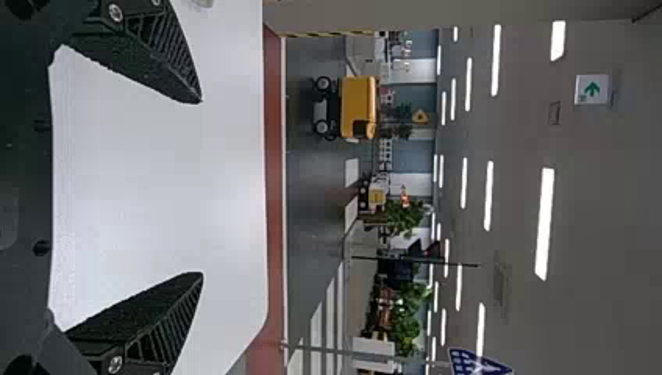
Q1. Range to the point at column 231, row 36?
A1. 0.50 m

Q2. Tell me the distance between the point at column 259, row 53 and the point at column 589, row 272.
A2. 3.47 m

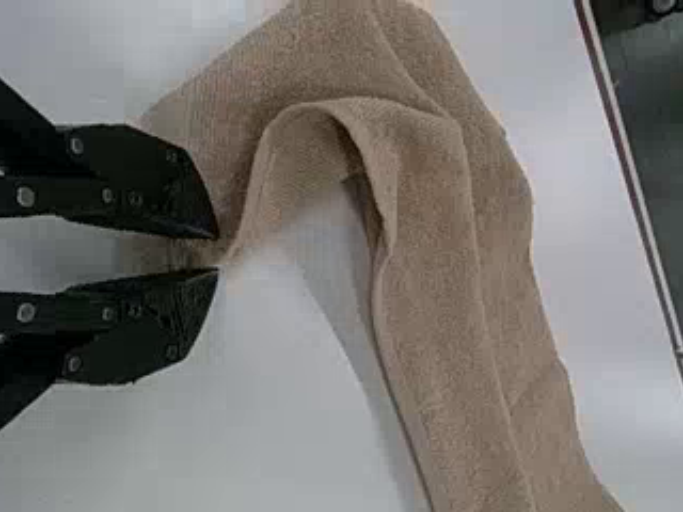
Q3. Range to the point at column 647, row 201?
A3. 2.84 m

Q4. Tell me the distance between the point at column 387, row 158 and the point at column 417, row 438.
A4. 0.18 m

